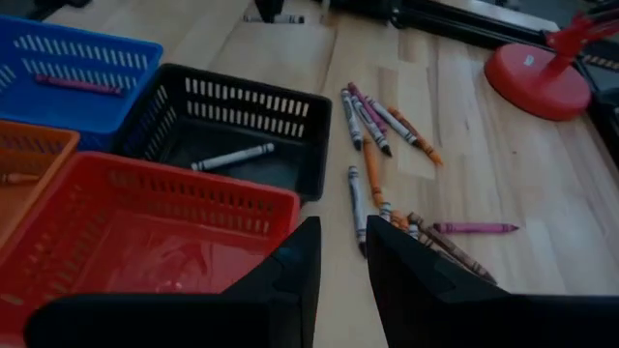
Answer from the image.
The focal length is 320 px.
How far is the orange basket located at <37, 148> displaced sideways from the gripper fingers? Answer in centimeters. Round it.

21 left

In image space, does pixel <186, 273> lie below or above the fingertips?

Below.

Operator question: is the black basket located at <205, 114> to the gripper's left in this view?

Yep.

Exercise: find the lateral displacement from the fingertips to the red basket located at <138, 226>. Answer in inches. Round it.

6 left

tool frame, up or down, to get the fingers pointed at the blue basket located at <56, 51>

up

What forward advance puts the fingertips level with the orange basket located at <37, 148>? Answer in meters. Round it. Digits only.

0.12

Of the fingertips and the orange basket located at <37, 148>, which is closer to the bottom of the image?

The fingertips.

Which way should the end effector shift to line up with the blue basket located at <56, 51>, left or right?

left

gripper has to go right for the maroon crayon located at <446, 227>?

Yep.

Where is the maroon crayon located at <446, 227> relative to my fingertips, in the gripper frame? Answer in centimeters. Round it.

11 right, 9 down, 16 forward

